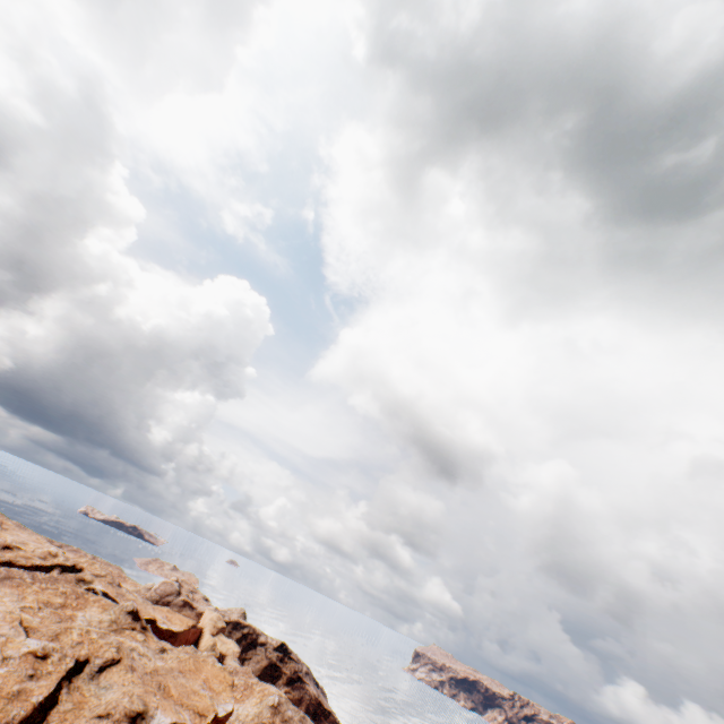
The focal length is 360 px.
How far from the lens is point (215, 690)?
144 ft

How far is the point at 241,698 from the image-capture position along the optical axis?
191ft

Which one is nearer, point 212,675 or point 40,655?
point 40,655

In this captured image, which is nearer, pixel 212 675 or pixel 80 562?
pixel 212 675

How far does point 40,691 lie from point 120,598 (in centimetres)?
3756

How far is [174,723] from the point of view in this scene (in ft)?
105

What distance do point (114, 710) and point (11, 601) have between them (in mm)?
24760

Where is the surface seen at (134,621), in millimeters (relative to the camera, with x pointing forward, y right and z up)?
(53125, -33452, -38101)

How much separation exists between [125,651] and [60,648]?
24.0 ft

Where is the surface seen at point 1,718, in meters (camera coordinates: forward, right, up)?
(26.33, -26.20, -25.96)

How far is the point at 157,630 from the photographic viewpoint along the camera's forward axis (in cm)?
6388

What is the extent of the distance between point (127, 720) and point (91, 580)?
40019 millimetres

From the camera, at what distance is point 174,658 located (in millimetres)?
46469

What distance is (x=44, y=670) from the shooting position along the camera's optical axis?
3234cm

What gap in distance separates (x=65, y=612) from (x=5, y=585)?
311 inches

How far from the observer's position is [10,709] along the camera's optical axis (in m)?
27.3

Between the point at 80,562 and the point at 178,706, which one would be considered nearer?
the point at 178,706

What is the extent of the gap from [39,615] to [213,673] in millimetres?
22165

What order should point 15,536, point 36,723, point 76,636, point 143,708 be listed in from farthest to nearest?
point 15,536 → point 76,636 → point 143,708 → point 36,723

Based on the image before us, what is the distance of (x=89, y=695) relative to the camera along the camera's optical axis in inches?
1318

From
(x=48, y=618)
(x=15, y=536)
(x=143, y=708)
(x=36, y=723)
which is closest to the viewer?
(x=36, y=723)

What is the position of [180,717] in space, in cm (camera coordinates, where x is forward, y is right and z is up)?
(3400, -1705, -3342)

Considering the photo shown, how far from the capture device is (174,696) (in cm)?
3969
